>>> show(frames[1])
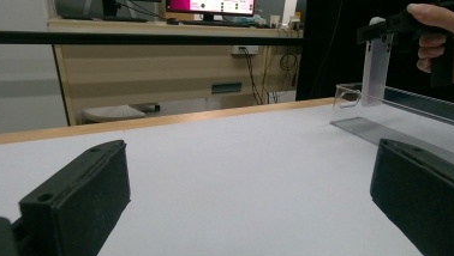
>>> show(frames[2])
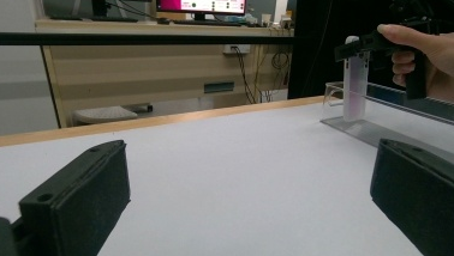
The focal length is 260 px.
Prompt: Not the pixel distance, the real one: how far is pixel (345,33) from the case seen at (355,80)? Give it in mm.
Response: 1097 mm

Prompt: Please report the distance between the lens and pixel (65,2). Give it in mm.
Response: 1733 mm

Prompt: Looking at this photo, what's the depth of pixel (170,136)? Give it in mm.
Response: 400 mm

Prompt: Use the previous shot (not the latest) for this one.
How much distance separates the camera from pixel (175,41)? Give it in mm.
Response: 1111 mm

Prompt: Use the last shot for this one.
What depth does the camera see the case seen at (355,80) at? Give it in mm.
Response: 460 mm

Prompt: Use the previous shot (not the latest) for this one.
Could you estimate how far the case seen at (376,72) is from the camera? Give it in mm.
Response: 448 mm

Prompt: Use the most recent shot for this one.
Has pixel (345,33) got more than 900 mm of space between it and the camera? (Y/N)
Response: Y

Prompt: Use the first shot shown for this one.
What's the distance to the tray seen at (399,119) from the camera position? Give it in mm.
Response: 401 mm

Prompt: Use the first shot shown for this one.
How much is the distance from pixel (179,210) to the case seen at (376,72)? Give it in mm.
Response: 402 mm

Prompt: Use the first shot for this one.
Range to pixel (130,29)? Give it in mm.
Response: 1264 mm

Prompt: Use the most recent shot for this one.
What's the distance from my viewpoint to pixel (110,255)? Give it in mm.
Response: 194 mm

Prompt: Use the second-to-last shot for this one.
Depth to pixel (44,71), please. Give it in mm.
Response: 1170 mm

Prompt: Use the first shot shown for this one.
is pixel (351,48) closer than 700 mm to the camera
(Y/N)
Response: N

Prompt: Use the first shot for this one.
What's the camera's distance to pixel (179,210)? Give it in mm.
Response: 244 mm

